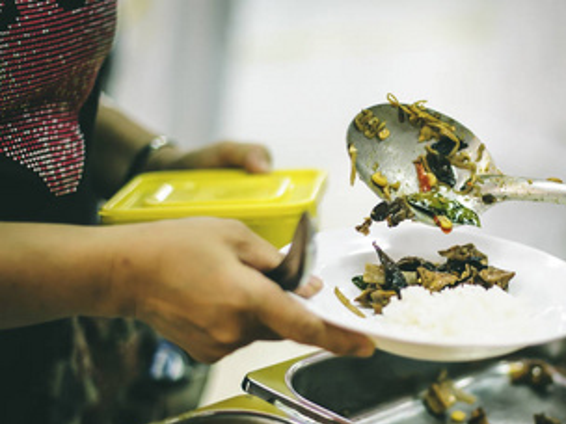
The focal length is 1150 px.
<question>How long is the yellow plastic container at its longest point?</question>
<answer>18.8 centimeters.</answer>
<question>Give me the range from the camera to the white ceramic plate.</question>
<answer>82.9 centimeters.</answer>
